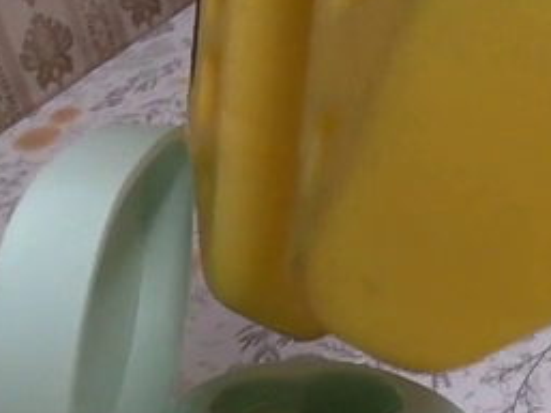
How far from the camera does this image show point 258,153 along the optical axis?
0.305 feet

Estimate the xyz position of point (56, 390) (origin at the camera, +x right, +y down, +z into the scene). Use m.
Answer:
(-0.015, 0.013, 0.058)

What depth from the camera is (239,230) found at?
0.300 feet

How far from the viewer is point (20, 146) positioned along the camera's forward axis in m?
0.707

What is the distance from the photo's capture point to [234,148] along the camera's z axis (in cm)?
9.2

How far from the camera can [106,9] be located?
865 mm

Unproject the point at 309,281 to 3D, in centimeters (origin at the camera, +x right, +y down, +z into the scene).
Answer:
(0.3, 0.6, 6.1)

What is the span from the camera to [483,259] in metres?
0.057

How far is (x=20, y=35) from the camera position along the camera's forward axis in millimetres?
783

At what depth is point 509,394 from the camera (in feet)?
1.314

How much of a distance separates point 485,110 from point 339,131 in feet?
0.035

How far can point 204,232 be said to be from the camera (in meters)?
0.095

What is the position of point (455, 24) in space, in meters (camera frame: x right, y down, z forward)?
(0.010, -0.010, 0.047)
